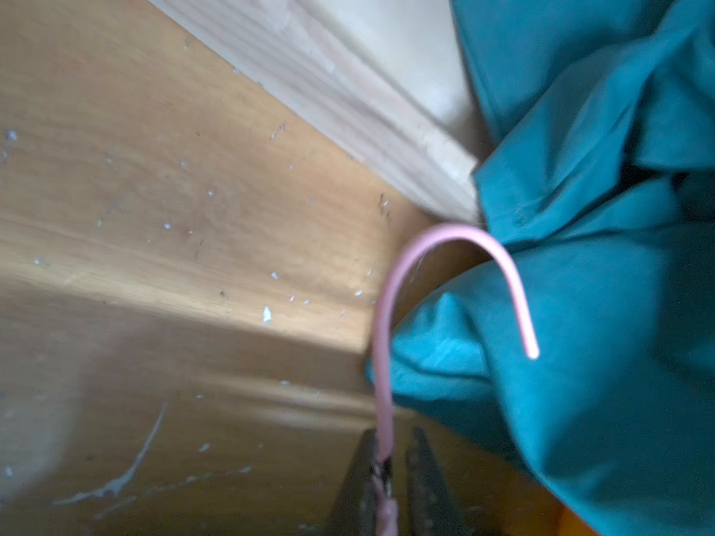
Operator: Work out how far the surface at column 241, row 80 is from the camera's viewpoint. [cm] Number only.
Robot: 16.9
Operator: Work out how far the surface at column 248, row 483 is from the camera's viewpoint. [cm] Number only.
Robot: 17.1
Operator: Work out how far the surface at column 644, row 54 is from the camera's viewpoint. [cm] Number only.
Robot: 13.7
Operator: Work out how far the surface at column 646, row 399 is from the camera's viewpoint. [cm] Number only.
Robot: 11.3
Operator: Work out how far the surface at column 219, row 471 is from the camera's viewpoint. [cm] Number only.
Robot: 16.8
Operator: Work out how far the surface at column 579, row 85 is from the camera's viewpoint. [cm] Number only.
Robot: 15.4
